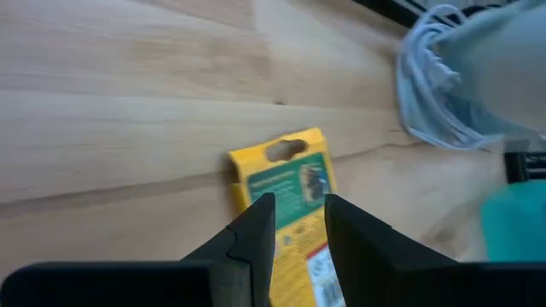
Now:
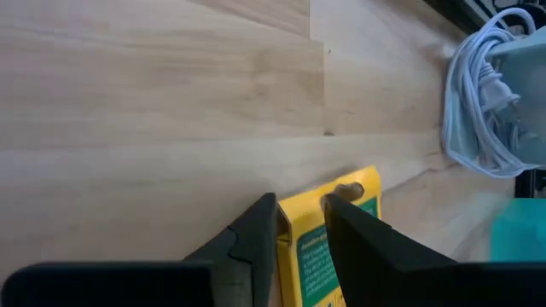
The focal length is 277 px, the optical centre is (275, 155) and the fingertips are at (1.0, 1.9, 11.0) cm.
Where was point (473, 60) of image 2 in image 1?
[415, 48]
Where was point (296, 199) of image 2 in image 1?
[245, 150]
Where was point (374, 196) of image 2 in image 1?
[319, 151]
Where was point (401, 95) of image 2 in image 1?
[349, 78]
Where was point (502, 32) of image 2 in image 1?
[439, 26]
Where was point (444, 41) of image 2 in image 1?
[387, 37]
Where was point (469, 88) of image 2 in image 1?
[416, 71]
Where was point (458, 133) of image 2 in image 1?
[416, 113]
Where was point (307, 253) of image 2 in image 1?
[258, 191]
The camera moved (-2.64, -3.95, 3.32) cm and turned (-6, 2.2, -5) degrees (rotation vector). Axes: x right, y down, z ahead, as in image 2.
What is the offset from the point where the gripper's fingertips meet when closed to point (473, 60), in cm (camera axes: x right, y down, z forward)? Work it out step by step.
Same point in image 1: (415, 48)
Lens distortion: small
Without the rotation = (415, 48) rotated by (6, -2.2, 5) degrees = (418, 28)
Shift in x = 418 − 473 = -55 px
Pixels from centre = 418 − 275 = 143 px
Depth = (focal length × move right − pixels from centre × move ahead) ÷ shift = (277 × (-2.64) − 143 × 3.32) ÷ (-55) = (-731.28 − 474.76) ÷ (-55) = -1206.04 ÷ (-55) = 21.9 cm
Right of the camera ≈ 15.8 cm
Down from the camera ≈ -7.7 cm
From the fingertips = (right, down, depth) − fingertips = (15.8, -7.7, 21.9) − (1.0, 1.9, 11.0) = (14.8, -9.6, 10.9) cm
Between the fingers? no
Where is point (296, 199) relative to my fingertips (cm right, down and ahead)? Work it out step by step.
Same point in image 1: (245, 150)
Lens distortion: small
Without the rotation = (245, 150) rotated by (6, -2.2, 5) degrees = (236, 118)
Shift in y = 118 − 199 = -81 px
Pixels from centre = 118 − 155 = -37 px
Depth = (focal length × move down − pixels from centre × move ahead) ÷ shift = (277 × (-3.95) − (-37) × 3.32) ÷ (-81) = (-1094.15 − (-122.84)) ÷ (-81) = -971.31 ÷ (-81) = 12.0 cm
Right of the camera = (x − centre x) × depth ÷ focal length = (296 − 275) × 12.0 ÷ 277 = 0.9 cm
Down from the camera = (y − centre y) × depth ÷ focal length = (199 − 155) × 12.0 ÷ 277 = 1.9 cm
From the fingertips = (right, down, depth) − fingertips = (0.9, 1.9, 12.0) − (1.0, 1.9, 11.0) = (-0.1, 0.0, 1.0) cm
Between the fingers? maybe
